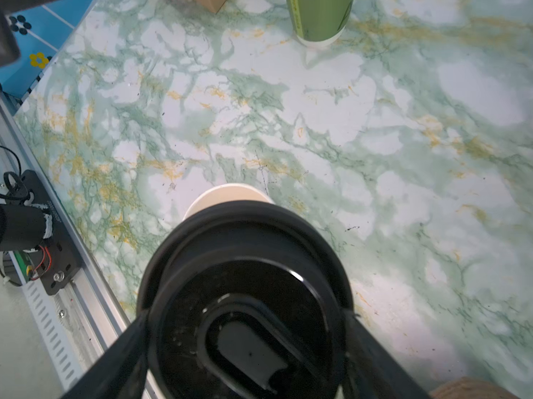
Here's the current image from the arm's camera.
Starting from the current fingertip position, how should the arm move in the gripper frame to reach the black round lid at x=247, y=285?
Right by 0.003 m, up by 0.023 m, back by 0.003 m.

